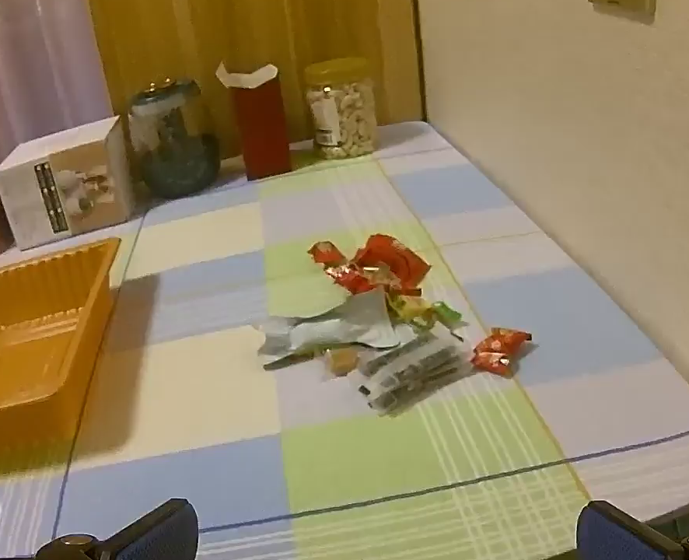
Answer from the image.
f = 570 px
the snacks at pixel (389, 316) depth (cm): 48.3
pixel (505, 285) depth value (cm): 52.0
measured depth of pixel (518, 453) (cm): 34.7
sensor-to-pixel (323, 103) distance (cm): 83.2
additional distance pixel (50, 245) beyond pixel (337, 325) (cm): 32.2
